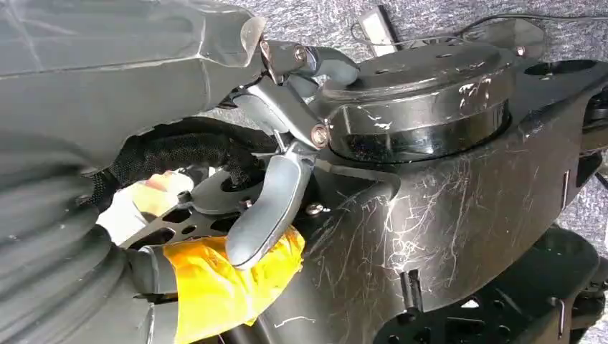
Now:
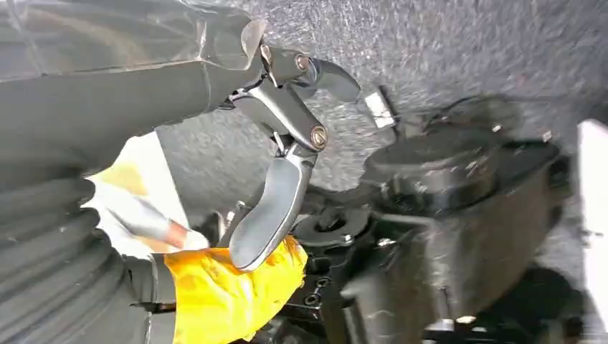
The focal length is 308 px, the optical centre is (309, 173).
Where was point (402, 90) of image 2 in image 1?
[407, 11]
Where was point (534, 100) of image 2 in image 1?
[576, 17]
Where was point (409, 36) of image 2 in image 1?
out of view
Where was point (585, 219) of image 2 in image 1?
out of view
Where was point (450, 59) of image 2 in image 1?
out of view
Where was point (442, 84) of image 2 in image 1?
[457, 2]
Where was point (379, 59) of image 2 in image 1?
out of view
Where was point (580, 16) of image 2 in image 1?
out of view
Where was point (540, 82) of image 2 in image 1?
out of view
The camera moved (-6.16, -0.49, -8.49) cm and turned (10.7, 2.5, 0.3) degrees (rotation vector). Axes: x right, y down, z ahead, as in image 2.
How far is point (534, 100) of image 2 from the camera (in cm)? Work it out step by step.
Match in image 1: (576, 17)
Lens distortion: small
Without the rotation = (576, 17) rotated by (-10.7, -2.5, -0.3) degrees = (535, 86)
Disparity in y = 86 - 100 = -14 px
Pixels from centre = 86 - 173 = -87 px
Depth = (focal length * move down - pixels from centre * move ahead) / disparity = (308 * (-0.49) - (-87) * (-8.49)) / (-14) = (-150.92 - 738.63) / (-14) = -889.55 / (-14) = 63.5 cm
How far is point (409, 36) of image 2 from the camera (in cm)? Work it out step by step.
Match in image 1: out of view, so can't triangulate
Depth by eye: about 71.4 cm
